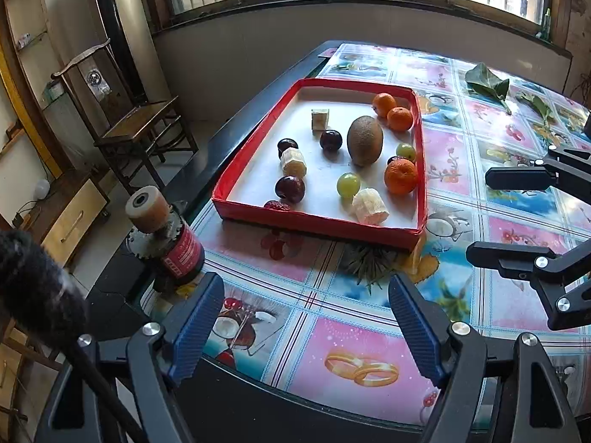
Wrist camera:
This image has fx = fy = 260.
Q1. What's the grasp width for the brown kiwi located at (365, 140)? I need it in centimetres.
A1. Roughly 3.9 cm.

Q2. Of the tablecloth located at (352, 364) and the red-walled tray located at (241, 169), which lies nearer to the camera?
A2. The tablecloth.

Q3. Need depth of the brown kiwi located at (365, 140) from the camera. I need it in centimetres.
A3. Roughly 26.2 cm.

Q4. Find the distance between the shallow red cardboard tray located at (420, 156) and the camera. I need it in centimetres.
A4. Roughly 26.3 cm.

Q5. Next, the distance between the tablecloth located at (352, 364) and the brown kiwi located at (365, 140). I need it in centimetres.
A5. Roughly 20.9 cm.

